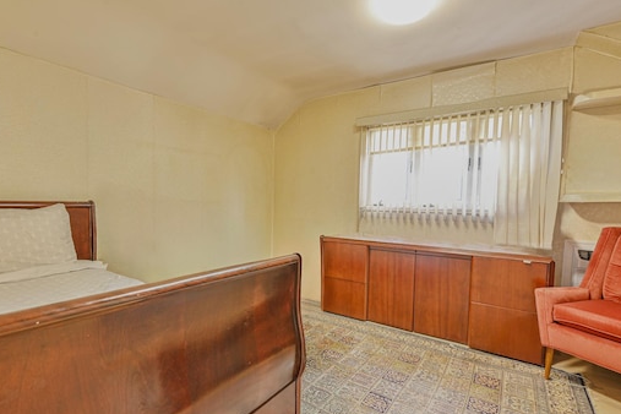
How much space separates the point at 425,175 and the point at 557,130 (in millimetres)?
1065

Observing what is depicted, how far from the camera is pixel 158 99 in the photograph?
3.09 m

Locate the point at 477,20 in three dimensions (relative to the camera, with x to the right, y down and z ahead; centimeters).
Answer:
(119, -133, 234)

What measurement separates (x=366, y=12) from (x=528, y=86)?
157 centimetres

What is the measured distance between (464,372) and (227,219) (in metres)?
2.82

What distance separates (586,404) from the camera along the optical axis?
1861 millimetres

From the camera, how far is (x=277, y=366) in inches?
53.3

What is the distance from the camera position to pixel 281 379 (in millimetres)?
1377

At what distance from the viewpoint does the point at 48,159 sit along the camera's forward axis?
239 cm

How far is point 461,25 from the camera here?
2.41m

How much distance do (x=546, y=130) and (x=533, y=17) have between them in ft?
2.79

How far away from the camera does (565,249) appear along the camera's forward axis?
2602 millimetres

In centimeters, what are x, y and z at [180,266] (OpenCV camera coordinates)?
(-139, 64, 333)

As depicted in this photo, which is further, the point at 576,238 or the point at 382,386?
the point at 576,238

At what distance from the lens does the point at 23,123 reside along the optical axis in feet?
7.50

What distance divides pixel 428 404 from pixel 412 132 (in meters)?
2.43

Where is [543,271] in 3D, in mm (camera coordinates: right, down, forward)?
(1688, 473, 2314)

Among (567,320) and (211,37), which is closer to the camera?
(567,320)

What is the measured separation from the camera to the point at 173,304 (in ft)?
3.14

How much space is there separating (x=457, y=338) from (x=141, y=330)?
2.61m
